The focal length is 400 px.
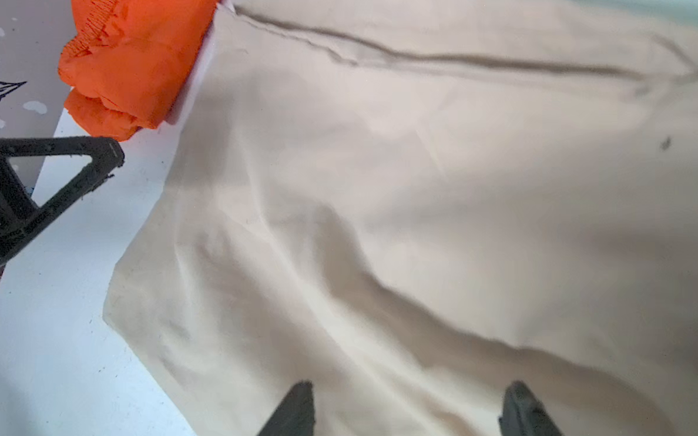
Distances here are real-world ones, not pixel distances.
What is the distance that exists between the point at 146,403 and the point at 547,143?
366 millimetres

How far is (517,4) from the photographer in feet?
0.706

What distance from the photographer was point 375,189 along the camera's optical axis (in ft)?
0.872

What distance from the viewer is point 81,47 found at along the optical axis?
0.554m

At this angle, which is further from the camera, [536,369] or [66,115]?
[66,115]

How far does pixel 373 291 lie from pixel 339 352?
0.048m

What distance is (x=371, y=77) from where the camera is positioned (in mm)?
281

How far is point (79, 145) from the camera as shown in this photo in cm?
26.2

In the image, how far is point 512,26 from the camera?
0.219 meters

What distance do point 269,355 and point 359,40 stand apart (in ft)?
0.741

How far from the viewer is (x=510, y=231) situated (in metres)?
0.197

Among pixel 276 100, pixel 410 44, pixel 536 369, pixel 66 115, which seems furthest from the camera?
pixel 66 115

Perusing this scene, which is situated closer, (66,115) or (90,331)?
(90,331)

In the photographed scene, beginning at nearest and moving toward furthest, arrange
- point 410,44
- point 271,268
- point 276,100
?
point 410,44
point 271,268
point 276,100

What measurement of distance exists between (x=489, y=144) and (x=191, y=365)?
26.8 centimetres

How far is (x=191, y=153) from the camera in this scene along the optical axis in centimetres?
40.7

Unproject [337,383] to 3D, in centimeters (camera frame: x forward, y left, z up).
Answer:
(24.4, 0.4, -8.9)

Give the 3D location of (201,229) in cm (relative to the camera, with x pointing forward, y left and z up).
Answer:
(37.3, 12.5, -0.7)

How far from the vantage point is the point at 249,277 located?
0.323 meters

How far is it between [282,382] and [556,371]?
0.548 feet

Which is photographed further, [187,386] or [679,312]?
[187,386]

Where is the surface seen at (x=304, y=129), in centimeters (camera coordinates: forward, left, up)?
(32.0, 3.4, 6.7)

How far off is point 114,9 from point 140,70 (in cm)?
18.9
